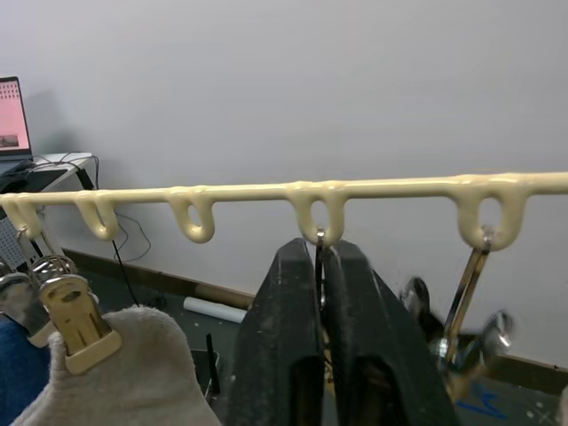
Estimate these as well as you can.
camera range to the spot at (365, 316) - 0.065 meters
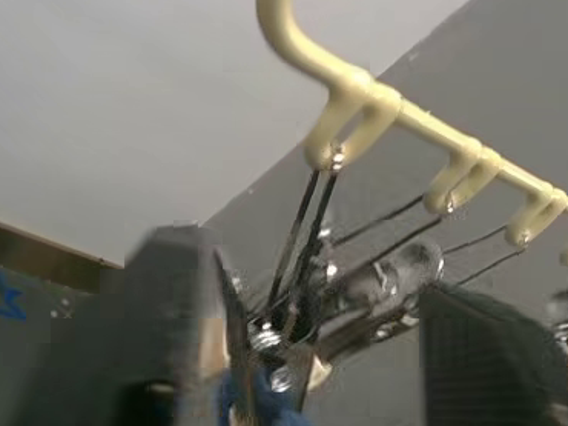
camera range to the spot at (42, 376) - 0.061 meters
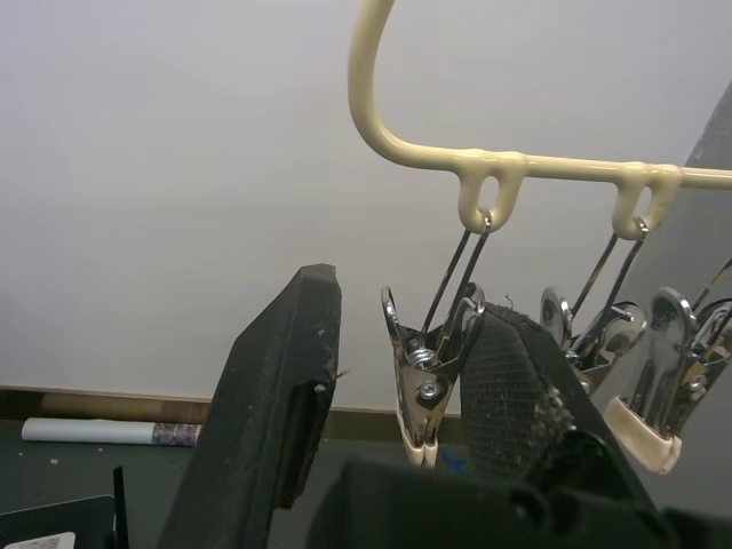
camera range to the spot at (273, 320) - 0.074 meters
